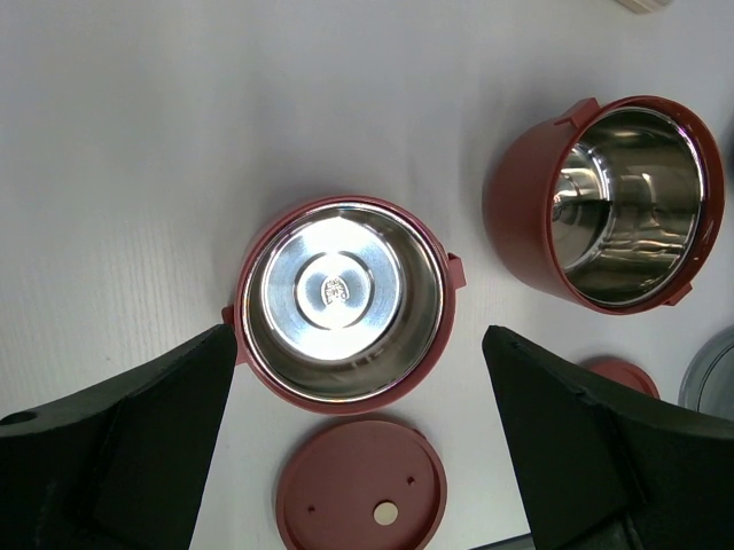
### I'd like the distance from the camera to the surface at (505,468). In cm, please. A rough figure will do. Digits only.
42

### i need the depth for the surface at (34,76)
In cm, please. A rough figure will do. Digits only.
27

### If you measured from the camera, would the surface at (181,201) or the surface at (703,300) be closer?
surface at (181,201)

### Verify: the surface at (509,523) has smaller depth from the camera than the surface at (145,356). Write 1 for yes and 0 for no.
0

